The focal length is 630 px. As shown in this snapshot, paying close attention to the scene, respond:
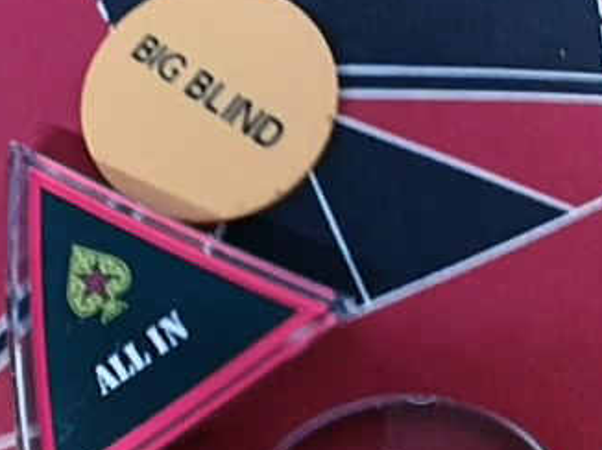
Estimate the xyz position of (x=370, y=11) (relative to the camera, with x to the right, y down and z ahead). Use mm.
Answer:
(13, -43, 120)

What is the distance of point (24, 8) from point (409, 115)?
8.7cm

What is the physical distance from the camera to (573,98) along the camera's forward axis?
115 millimetres

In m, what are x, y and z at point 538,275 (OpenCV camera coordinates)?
(0.043, 0.010, 0.108)

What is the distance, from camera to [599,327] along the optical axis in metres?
0.105

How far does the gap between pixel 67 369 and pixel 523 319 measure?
3.18 inches

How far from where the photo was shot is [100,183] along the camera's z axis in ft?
0.374

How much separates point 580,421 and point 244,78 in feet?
0.290

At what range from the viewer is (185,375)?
102 mm

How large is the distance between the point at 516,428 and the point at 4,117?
115 millimetres

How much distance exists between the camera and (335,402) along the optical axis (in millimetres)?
105

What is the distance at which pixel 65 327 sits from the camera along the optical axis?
10.5 centimetres

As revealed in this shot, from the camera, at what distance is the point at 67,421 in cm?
10.2

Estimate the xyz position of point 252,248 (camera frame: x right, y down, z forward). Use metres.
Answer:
(-0.009, 0.004, 0.110)

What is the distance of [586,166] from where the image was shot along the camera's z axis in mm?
112

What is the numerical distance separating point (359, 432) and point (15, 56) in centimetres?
10.2

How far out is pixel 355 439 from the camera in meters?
0.103

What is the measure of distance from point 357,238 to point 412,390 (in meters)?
0.028
